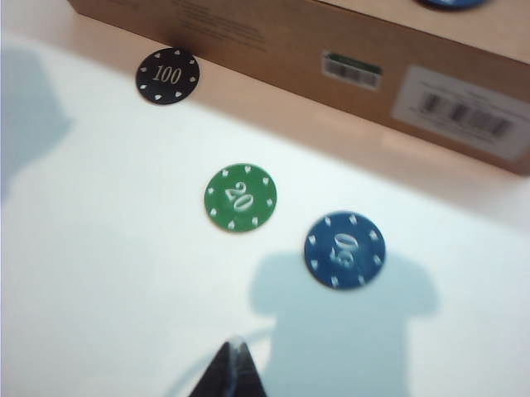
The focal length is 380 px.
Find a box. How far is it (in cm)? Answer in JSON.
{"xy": [436, 74], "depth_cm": 15.2}
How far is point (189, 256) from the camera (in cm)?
19.1
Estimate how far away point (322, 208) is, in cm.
19.0
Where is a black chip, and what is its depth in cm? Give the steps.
Pixel: (168, 74)
Endpoints: (136, 76), (199, 76)
Apparent span = 199 − 136 = 63 px
Actual span ≈ 3.9 cm
Distance from the camera = focal length × actual span / apparent span = 380 × 3.9 / 63 = 23.5 cm
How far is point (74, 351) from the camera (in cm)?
18.3
